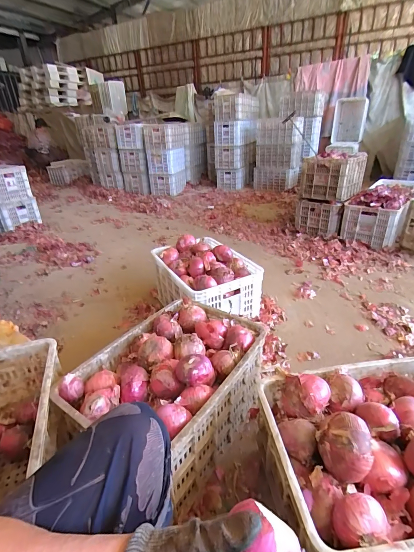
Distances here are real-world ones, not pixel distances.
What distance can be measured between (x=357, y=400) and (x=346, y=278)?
1.178m

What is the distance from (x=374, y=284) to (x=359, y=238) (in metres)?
0.502

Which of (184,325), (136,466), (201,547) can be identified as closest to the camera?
(201,547)

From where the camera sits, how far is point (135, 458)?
377mm

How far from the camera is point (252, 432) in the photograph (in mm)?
885

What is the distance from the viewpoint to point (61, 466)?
373 mm

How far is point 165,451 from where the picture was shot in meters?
0.417

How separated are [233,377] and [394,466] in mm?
355

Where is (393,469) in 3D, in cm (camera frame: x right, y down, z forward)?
(35.6, 37.0, 55.3)

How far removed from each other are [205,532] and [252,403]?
0.692 metres

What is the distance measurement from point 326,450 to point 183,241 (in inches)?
42.55

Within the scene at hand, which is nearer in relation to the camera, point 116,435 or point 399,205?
point 116,435

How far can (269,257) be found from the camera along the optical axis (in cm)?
201.5

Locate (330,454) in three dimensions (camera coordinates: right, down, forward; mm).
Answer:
(239, 345, 560)

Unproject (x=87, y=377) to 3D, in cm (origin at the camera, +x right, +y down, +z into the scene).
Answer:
(-32.5, 27.7, 78.7)

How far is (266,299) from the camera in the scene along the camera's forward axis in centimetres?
149.0

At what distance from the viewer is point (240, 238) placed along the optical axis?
2.330 m

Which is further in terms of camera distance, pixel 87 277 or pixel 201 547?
pixel 87 277

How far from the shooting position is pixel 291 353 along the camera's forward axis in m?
1.189

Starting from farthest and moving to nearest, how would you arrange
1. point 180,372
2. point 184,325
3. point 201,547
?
point 184,325, point 180,372, point 201,547

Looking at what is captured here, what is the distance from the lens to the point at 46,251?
86.01 inches

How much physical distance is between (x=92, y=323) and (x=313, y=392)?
1145 millimetres

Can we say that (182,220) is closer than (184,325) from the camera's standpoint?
No
